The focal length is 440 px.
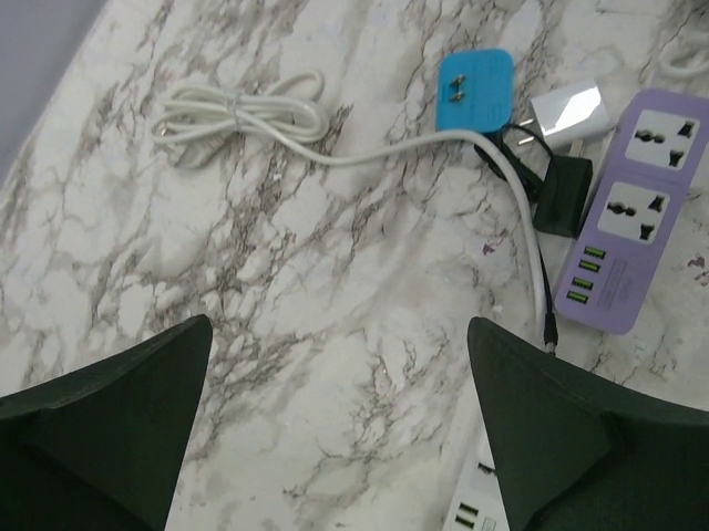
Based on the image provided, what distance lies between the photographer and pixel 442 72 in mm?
337

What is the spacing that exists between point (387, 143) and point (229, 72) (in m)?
0.18

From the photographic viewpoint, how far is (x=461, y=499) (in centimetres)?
29.9

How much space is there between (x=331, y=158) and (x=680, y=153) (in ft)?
0.81

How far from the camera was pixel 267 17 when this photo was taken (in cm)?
41.1

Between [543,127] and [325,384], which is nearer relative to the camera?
[543,127]

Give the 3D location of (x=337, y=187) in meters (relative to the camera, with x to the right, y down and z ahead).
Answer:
(-0.018, -0.072, 0.376)

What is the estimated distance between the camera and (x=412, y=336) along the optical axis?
347 millimetres

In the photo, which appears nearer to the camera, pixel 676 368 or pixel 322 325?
pixel 676 368

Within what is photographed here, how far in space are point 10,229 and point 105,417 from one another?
56.0cm

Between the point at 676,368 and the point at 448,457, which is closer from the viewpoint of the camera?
the point at 676,368

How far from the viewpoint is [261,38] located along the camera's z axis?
412mm

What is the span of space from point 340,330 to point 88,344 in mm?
287

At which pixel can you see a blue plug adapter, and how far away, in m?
[474, 91], 0.327 m

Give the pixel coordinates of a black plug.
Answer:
(563, 194)

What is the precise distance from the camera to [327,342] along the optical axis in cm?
37.0

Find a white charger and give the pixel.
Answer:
(567, 111)

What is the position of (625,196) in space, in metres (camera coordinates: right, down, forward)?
(0.173, -0.048, 0.279)

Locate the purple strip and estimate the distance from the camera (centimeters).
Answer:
(632, 210), 27.8 centimeters

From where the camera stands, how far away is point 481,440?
0.976 feet

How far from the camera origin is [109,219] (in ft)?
1.50
